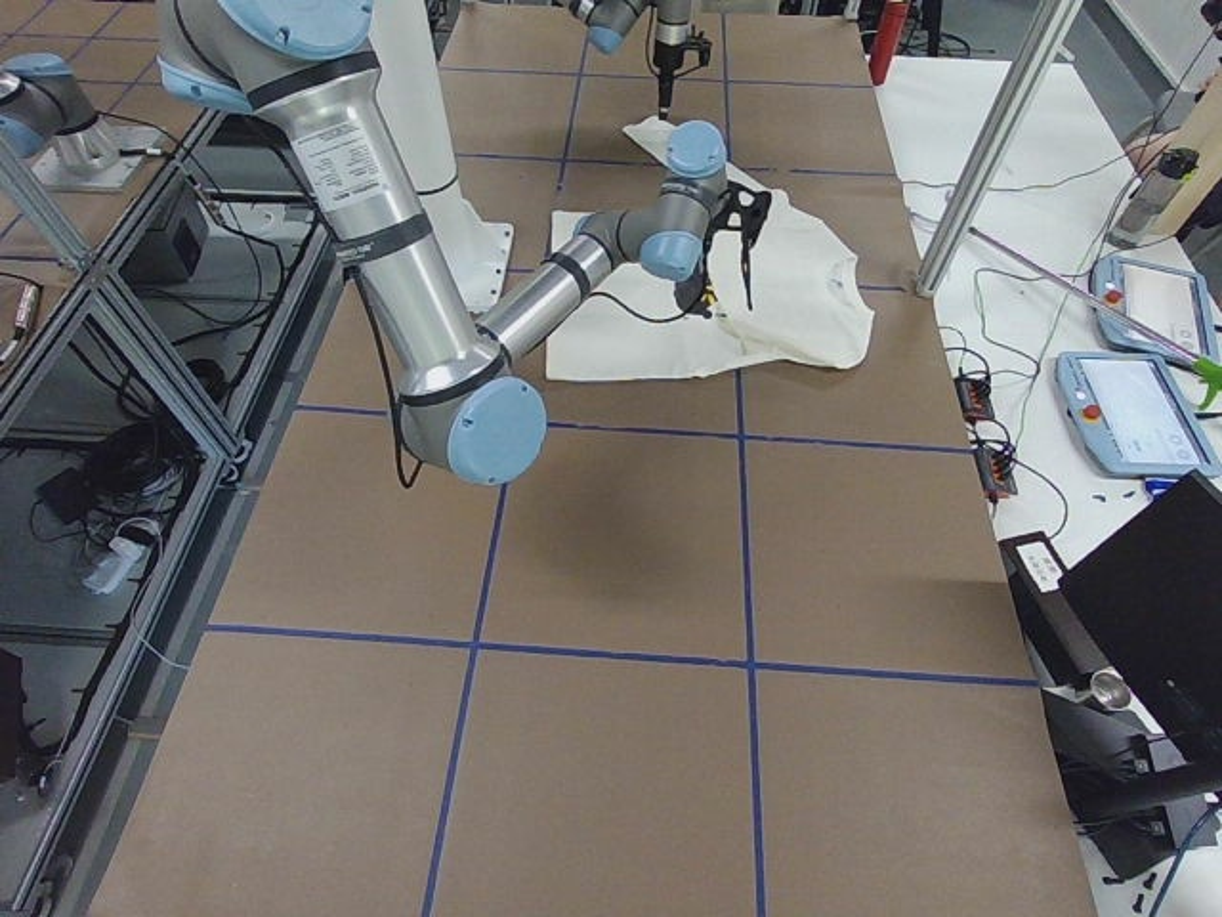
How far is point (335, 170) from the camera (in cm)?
61.2
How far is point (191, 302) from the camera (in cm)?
244.9
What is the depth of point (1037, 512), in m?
1.269
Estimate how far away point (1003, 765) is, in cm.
93.1
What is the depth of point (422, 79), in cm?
112.5
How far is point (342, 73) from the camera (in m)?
0.573
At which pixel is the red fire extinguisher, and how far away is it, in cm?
(888, 33), 200.3 cm
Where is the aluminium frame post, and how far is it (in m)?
(1047, 31), 1.023 m
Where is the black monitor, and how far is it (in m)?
(1146, 602), 0.877 m
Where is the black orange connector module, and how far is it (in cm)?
(974, 396), 137.9 cm
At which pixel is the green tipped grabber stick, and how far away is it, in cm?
(1209, 371), 135.1 cm
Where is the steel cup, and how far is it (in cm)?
(1106, 686), 106.6 cm
